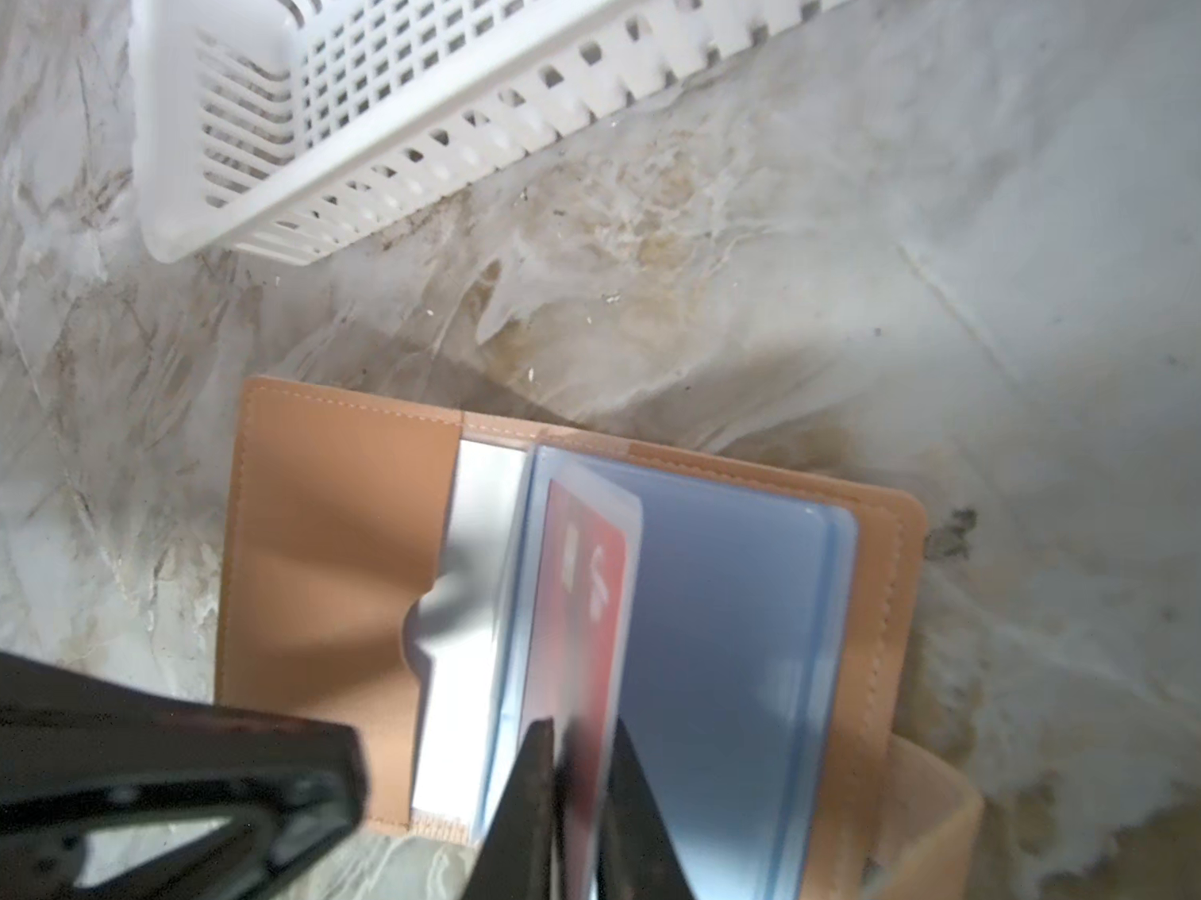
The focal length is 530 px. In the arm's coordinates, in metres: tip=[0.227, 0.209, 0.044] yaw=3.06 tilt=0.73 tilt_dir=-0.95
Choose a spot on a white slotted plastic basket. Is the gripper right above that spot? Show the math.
White slotted plastic basket: at (335, 96)
Going straight down, the gripper lands at: (644, 696)
Offset right in the picture ~ -0.104 m
Offset up in the picture ~ 0.162 m
Picture right, in the arm's axes = (cos(yaw), sin(yaw)) = (cos(3.06), sin(3.06)) = (-0.997, 0.082)
Picture up, in the arm's axes = (-sin(yaw), cos(yaw)) = (-0.082, -0.997)
Move = offset right * picture right + offset up * picture up = -0.104 * (-0.997, 0.082) + 0.162 * (-0.082, -0.997) = (0.090, -0.170) m
Target = tip + move = (0.227, 0.209) + (0.090, -0.170) = (0.317, 0.039) m
Distance to move = sqrt(0.090**2 + (-0.170)**2) = 0.192 m
Lined up (within 0.02 m)? 0.192 >= 0.02, so no
